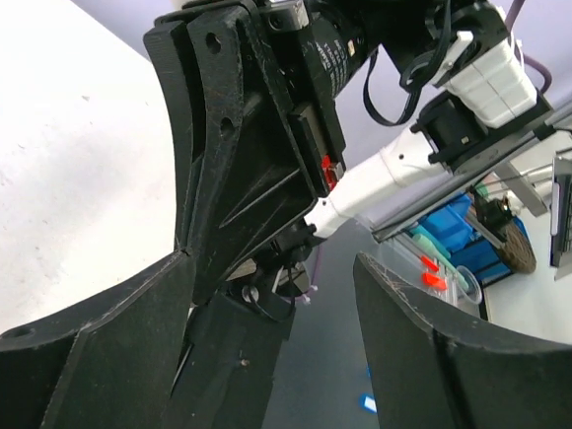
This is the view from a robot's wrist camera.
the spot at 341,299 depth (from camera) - 29.2 inches
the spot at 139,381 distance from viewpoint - 3.8 inches
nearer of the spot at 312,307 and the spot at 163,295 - the spot at 163,295
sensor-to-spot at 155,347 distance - 4.2 inches
